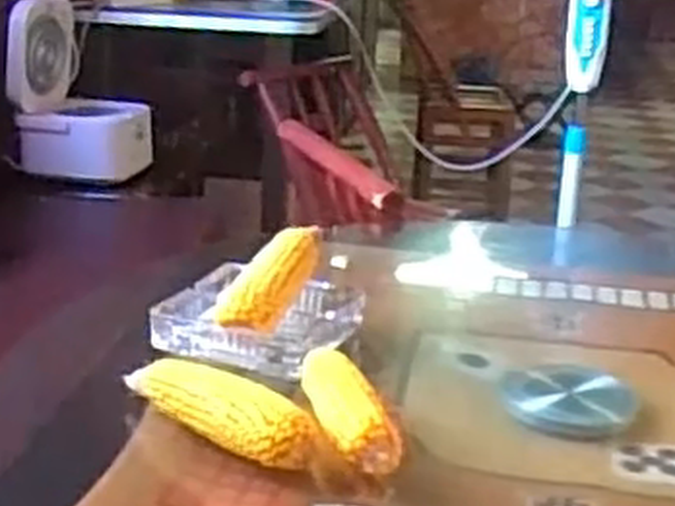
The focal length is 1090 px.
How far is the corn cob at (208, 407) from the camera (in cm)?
80.3
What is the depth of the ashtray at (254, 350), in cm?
98.3
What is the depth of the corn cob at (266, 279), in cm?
98.3
